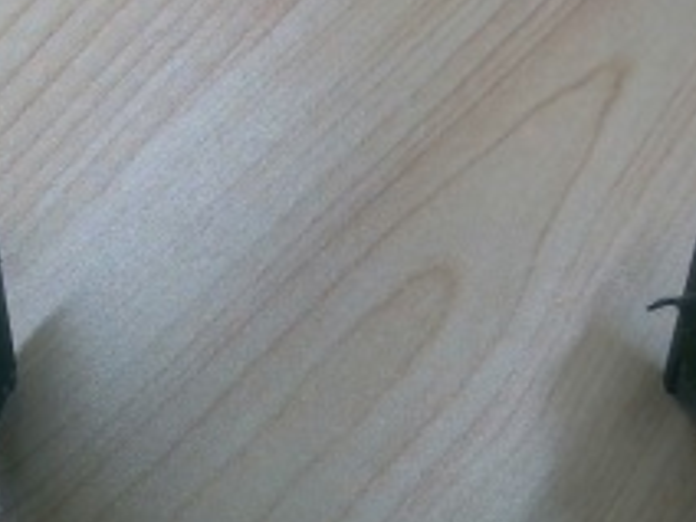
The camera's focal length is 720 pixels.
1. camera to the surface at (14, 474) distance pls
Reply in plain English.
Seen from the camera, the surface at (14, 474) lies at a depth of 8.9 centimeters.
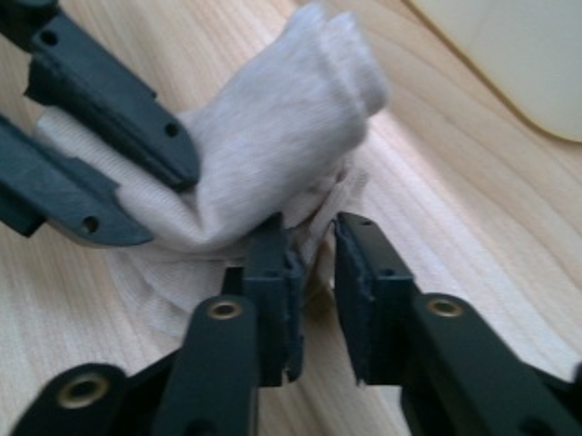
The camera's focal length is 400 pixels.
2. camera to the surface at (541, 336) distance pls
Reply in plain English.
Seen from the camera, the surface at (541, 336) lies at a depth of 11.2 centimeters.
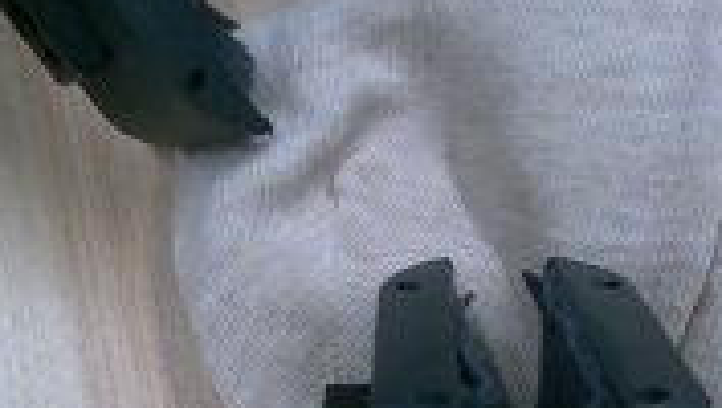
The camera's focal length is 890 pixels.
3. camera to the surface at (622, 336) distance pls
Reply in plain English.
Seen from the camera, the surface at (622, 336) lies at a depth of 7.6 centimeters.
